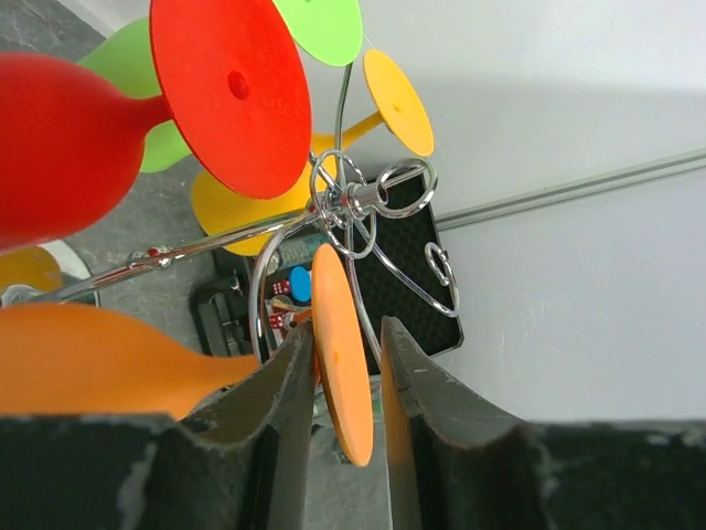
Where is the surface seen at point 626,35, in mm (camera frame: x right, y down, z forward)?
(348, -292, 600)

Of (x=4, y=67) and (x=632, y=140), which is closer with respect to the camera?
(x=4, y=67)

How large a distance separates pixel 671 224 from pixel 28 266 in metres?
0.946

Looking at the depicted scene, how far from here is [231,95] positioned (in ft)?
0.485

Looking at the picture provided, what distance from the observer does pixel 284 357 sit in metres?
0.108

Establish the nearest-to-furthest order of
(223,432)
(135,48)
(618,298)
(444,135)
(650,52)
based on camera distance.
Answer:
(223,432) < (135,48) < (650,52) < (444,135) < (618,298)

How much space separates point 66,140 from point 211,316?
1.311ft

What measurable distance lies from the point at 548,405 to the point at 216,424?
89.1 cm

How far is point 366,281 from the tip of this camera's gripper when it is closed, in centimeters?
66.7

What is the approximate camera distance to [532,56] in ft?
2.059

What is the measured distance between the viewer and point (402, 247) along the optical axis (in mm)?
839

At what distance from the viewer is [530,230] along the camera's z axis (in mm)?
958

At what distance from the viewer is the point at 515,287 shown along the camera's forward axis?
0.940m

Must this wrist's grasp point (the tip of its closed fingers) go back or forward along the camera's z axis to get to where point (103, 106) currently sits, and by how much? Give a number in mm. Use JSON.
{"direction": "forward", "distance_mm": 29}

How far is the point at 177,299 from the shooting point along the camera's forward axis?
0.544 meters

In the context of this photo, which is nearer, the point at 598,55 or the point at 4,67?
the point at 4,67

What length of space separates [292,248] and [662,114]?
0.615 metres

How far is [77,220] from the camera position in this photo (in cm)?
20.5

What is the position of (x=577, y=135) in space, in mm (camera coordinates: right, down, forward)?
(373, -215, 785)

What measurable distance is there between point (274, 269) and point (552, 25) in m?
0.462

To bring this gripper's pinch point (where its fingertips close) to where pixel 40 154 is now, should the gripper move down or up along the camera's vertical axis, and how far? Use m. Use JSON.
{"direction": "up", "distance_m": 0.061}

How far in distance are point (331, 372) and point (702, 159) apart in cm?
96.1

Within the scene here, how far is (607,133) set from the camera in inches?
30.84

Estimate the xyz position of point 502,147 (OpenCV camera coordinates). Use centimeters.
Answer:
(25.6, -20.1, 81.3)

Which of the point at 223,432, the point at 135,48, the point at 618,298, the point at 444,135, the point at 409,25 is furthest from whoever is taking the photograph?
the point at 618,298

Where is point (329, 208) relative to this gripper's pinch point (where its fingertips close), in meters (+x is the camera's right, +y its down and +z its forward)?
(-0.011, -0.047, 0.086)

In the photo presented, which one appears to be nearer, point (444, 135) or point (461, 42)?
point (461, 42)
